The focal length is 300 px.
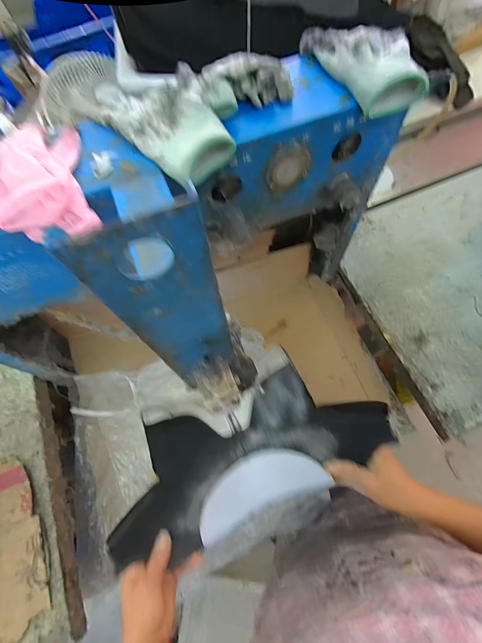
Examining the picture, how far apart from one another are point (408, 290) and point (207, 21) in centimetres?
59.7

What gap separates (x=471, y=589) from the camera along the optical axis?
0.21 m

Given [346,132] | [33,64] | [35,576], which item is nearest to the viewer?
[346,132]

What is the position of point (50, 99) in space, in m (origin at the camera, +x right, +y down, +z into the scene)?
(-0.343, -0.399, 0.543)

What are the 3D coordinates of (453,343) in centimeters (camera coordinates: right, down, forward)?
(43.1, 4.5, 61.2)

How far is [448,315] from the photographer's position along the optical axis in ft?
2.08

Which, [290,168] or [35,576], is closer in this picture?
[290,168]

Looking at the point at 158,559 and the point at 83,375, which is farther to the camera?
the point at 83,375

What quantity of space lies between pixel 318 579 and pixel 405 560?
0.11 m

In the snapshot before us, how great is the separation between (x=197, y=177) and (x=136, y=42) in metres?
0.26

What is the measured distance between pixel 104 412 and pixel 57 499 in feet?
0.55

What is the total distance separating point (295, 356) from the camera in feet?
2.31

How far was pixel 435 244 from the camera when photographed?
2.273 feet

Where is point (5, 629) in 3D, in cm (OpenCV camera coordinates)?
(-35.3, 46.1, 45.2)

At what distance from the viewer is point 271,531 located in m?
0.57

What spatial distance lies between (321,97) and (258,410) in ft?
1.32

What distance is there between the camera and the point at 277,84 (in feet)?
1.08

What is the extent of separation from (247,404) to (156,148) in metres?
0.34

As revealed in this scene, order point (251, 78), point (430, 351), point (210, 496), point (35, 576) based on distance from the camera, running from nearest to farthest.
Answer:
point (251, 78) → point (210, 496) → point (35, 576) → point (430, 351)

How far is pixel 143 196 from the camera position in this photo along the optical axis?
0.984 feet

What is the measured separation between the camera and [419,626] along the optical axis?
195 mm

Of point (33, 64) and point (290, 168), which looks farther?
point (33, 64)

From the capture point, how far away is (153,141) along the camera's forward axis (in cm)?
31.5
